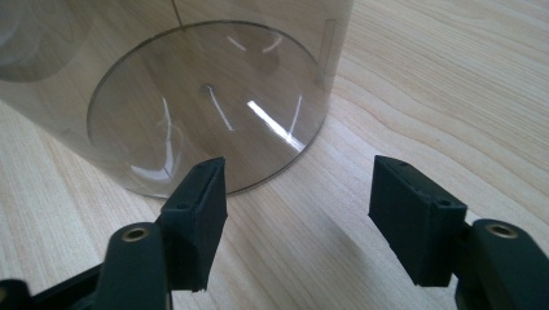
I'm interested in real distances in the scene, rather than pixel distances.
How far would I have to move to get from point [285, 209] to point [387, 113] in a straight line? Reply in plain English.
Measured point to point, point [285, 209] and point [387, 113] are 79mm apart.

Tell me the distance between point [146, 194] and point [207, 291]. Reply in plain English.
The real-world distance between point [146, 194] and point [207, 291] is approximately 53mm.

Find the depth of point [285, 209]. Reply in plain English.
In camera coordinates, point [285, 209] has a depth of 127mm.

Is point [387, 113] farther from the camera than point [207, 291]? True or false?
true

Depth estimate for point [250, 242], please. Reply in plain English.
The range from the camera to point [250, 242] is 120mm.

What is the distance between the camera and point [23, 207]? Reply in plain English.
The distance from the camera to point [23, 207] is 135mm.

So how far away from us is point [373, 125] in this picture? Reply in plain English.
Looking through the camera, point [373, 125] is about 150mm away.

